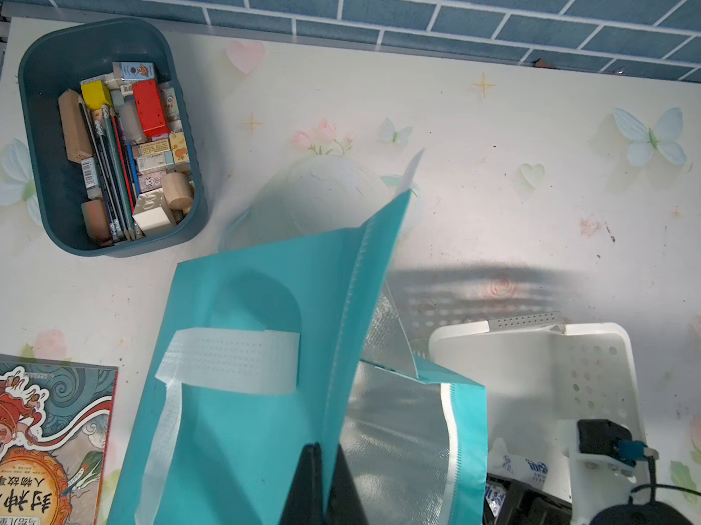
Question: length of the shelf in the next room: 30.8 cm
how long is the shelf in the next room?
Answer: 30.8 cm

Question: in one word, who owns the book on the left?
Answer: unknown

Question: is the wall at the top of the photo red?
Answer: no, it's blue

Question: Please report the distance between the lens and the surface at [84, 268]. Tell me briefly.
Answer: Its depth is about 33 cm.

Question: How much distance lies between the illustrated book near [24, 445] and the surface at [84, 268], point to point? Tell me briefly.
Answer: approx 20 cm

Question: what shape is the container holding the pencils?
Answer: it's a rectangle with rounded corners.

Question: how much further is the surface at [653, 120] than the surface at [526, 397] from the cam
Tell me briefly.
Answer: I'd say 10 cm.

